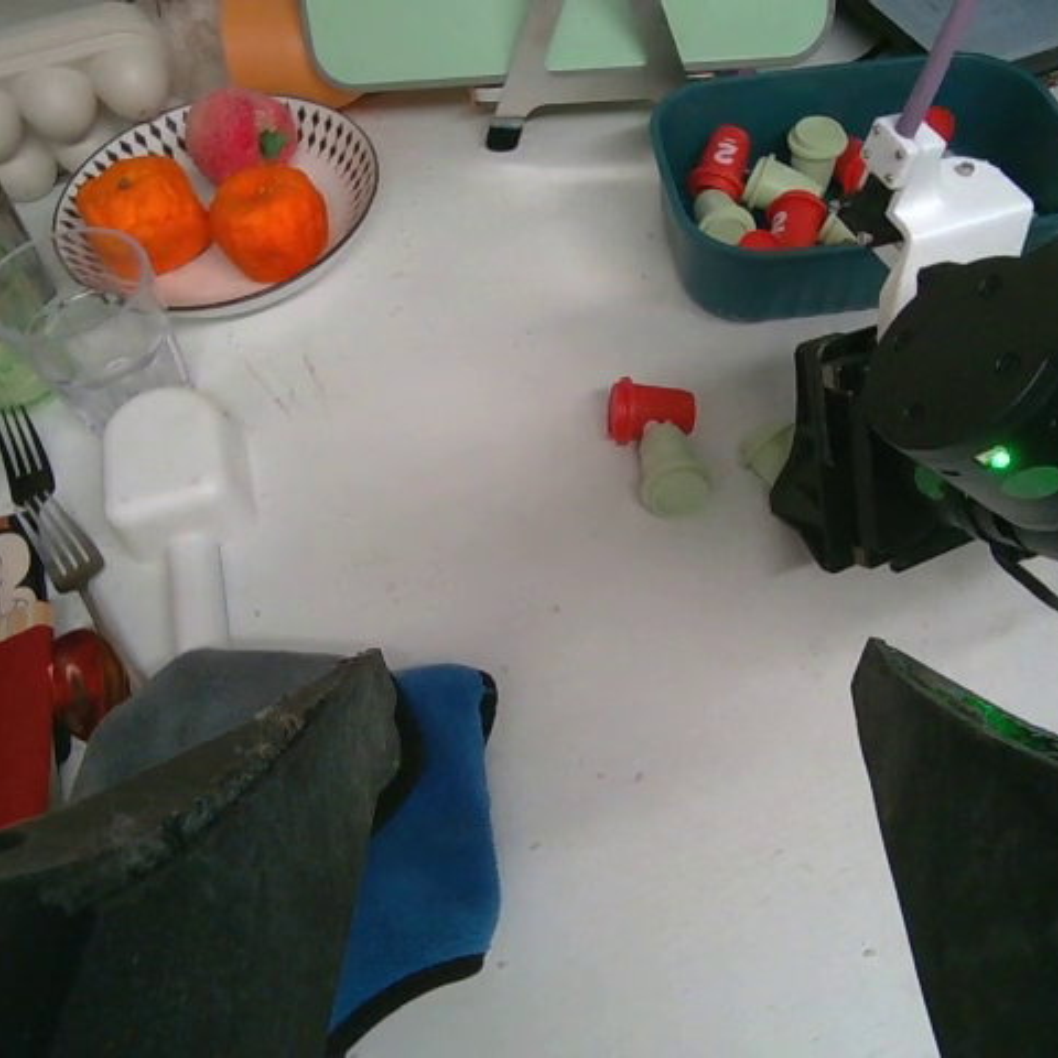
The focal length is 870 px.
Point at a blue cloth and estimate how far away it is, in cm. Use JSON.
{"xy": [426, 904], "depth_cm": 32.5}
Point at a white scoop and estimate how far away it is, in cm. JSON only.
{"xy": [177, 479], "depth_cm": 43.0}
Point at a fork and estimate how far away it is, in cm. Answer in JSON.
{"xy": [20, 446], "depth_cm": 48.6}
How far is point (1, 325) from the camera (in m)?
0.434
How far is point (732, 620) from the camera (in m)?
0.421
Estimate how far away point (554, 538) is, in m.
0.448
